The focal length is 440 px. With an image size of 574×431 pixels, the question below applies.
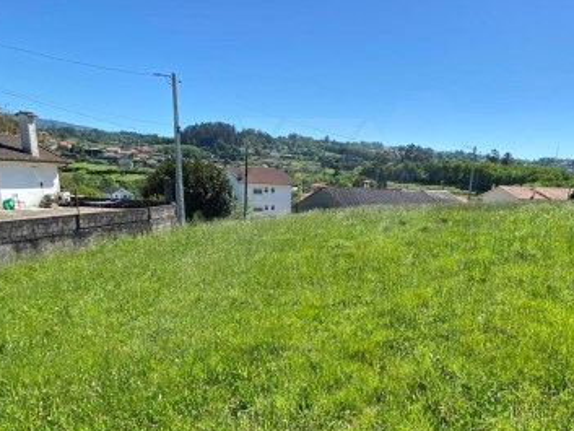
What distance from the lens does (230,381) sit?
12.6 feet

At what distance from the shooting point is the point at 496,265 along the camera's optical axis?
6077mm

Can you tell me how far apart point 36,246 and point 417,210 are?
35.8ft

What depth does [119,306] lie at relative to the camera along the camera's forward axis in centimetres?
673

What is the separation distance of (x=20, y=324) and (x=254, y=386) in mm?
4142

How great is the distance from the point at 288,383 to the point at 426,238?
576 centimetres

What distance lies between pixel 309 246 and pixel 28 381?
570cm

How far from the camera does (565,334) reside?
11.9 feet

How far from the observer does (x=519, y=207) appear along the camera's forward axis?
39.5 feet

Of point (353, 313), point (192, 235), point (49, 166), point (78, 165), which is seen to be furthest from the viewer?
point (78, 165)

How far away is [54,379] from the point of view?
4.38 m

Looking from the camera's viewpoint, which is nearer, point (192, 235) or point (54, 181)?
point (192, 235)

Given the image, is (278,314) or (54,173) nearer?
(278,314)

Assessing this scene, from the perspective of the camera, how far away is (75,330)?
5.79m

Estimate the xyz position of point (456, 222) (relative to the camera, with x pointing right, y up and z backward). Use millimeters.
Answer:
(4026, -172, -10040)

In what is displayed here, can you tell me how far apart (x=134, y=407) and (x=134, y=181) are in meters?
71.0

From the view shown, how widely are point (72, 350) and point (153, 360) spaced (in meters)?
1.18

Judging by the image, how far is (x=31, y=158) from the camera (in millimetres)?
29437

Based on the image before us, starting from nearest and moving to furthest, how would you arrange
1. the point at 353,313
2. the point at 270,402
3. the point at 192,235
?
the point at 270,402 < the point at 353,313 < the point at 192,235

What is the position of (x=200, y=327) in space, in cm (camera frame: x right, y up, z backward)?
(-95, -132, -523)

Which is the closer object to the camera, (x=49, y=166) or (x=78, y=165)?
(x=49, y=166)

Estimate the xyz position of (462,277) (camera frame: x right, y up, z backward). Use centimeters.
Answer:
(246, -87, -581)

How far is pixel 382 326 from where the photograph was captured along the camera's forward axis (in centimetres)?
456
